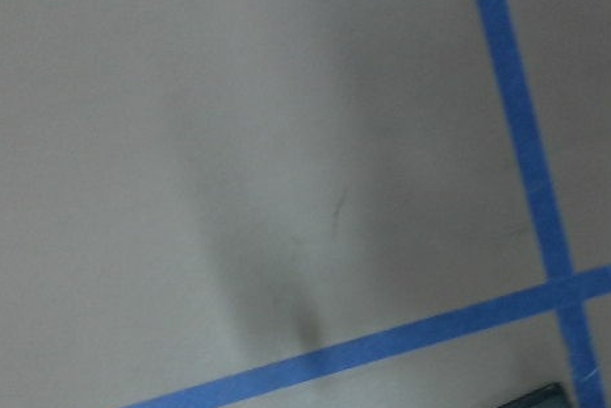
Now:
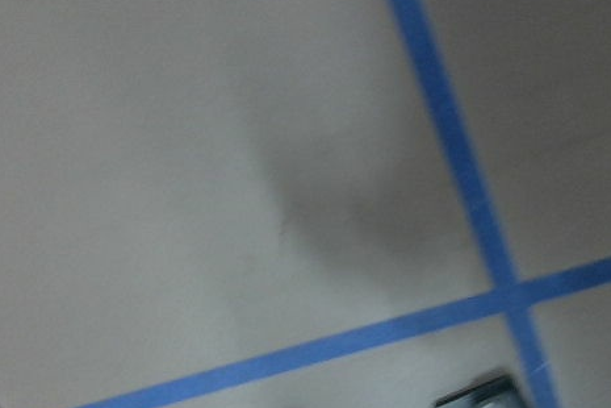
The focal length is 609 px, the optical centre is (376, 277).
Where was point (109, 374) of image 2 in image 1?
[121, 379]
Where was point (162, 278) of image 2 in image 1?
[191, 268]
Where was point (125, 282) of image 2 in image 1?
[150, 272]
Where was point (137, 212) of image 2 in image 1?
[171, 195]
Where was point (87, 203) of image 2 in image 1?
[119, 185]
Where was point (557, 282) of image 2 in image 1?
out of view
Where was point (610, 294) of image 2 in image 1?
out of view
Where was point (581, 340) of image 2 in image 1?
out of view
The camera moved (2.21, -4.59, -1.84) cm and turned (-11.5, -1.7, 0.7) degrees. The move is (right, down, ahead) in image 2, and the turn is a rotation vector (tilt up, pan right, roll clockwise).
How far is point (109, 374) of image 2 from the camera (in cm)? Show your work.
Same point in image 1: (121, 379)
Lens distortion: small
Without the rotation = (121, 379) rotated by (11.5, 1.7, -0.7) degrees = (146, 258)
Parallax in y = 258 - 374 = -116 px
Pixels from centre = 258 - 277 = -19 px
Depth = (focal length * move down - pixels from centre * move ahead) / parallax = (609 * (-4.59) - (-19) * (-1.84)) / (-116) = (-2795.31 - 34.96) / (-116) = -2830.27 / (-116) = 24.4 cm
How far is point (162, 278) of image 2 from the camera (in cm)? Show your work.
Same point in image 1: (191, 268)
Lens distortion: small
Without the rotation = (191, 268) rotated by (11.5, 1.7, -0.7) degrees = (206, 147)
Parallax in y = 147 - 278 = -131 px
Pixels from centre = 147 - 277 = -130 px
Depth = (focal length * move down - pixels from centre * move ahead) / parallax = (609 * (-4.59) - (-130) * (-1.84)) / (-131) = (-2795.31 - 239.2) / (-131) = -3034.51 / (-131) = 23.2 cm
